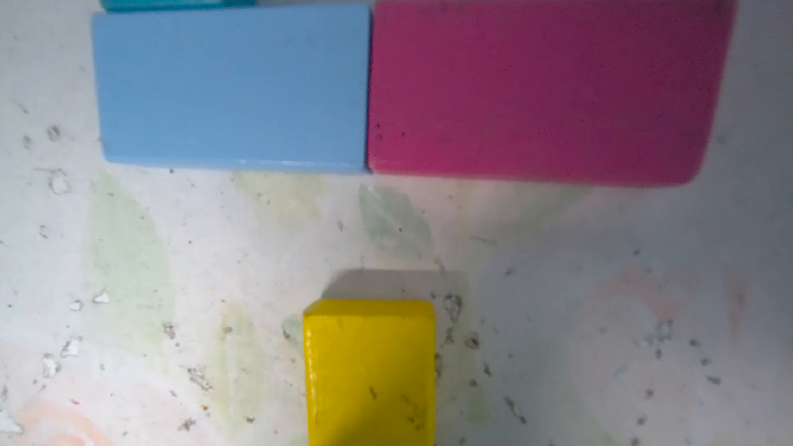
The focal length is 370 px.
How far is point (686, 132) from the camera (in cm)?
6.2
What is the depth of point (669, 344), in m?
0.082
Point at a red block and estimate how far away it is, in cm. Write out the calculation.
Position in the image: (537, 88)
Edge pixels: (370, 90), (718, 90)
Apparent size = 718 - 370 = 348 px
Physical size ~ 5.8 cm
Depth = focal length * physical size / apparent size = 370 * 5.8 / 348 = 6.2 cm
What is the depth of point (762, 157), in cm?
7.3
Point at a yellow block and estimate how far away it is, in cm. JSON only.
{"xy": [366, 339], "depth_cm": 7.9}
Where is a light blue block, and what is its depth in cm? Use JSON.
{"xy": [229, 88], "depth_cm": 7.3}
